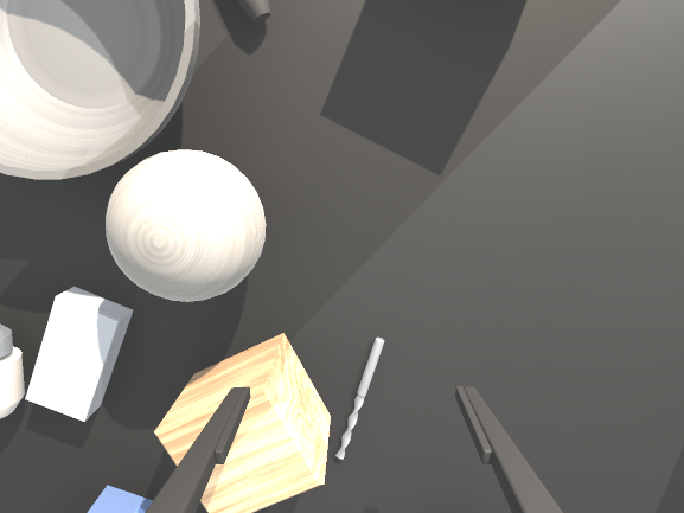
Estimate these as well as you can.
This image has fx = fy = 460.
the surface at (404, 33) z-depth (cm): 18.3
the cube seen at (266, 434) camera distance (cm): 17.5
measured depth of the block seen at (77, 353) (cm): 20.7
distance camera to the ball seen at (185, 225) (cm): 14.9
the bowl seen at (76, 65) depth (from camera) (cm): 18.7
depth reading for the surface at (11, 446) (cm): 23.7
